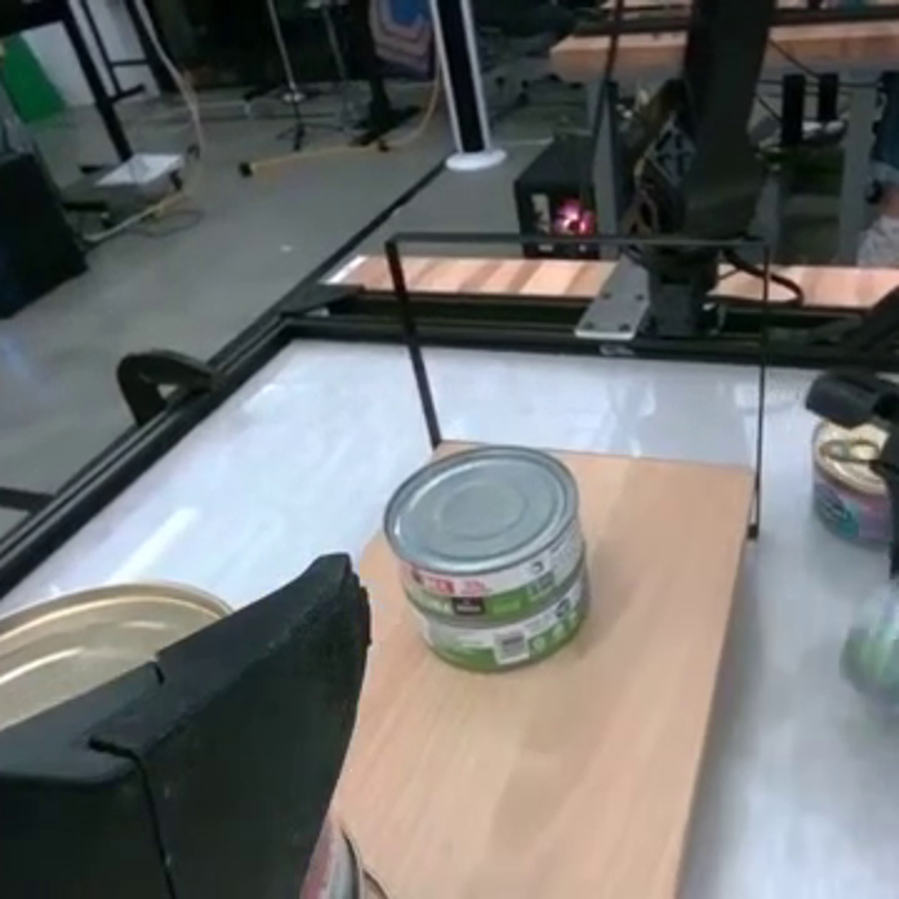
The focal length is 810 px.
lateral move to align with the silver-lidded tin at x=485, y=525 (millimetres; count right as positive) = -46
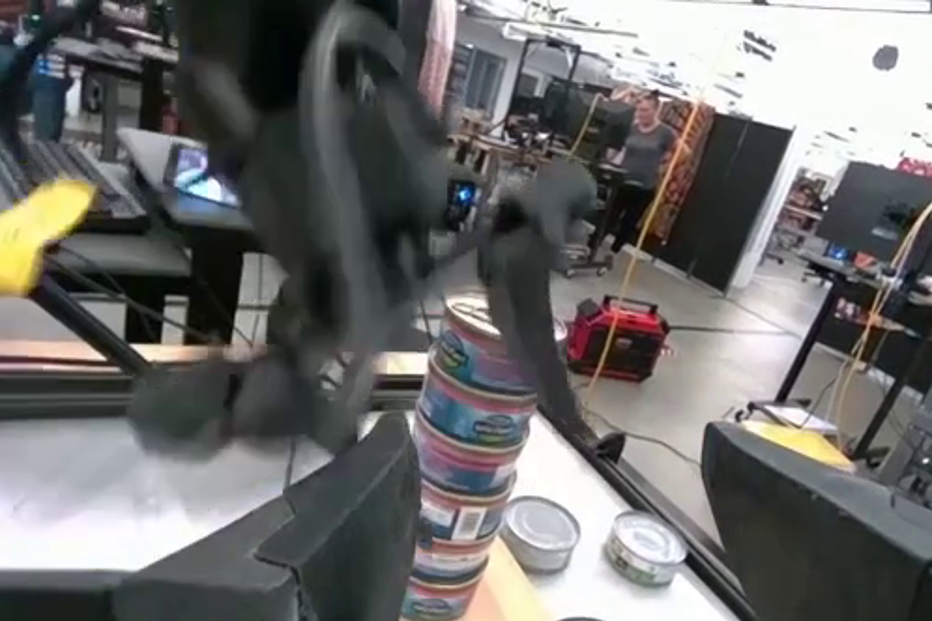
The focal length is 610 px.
lateral move to align with the blue-and-red salmon tin at x=483, y=418 (millimetres; use signs: + is right) = -31
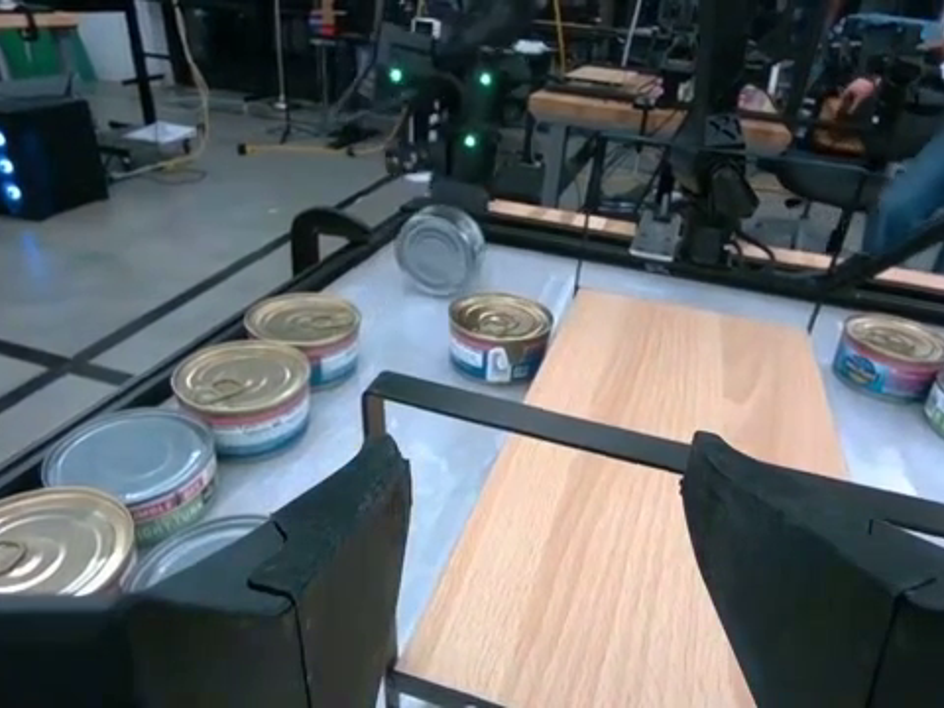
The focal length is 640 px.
lateral move to align with the gold-lidded tin at x=44, y=541 (millimetres; count right as positive) = -219
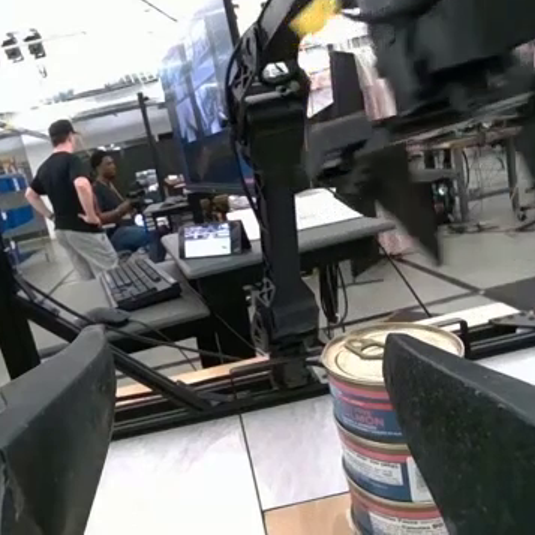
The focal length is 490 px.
lateral move to align with the gold-lidded tin at x=351, y=357 (millimetres; count right as positive) = 80
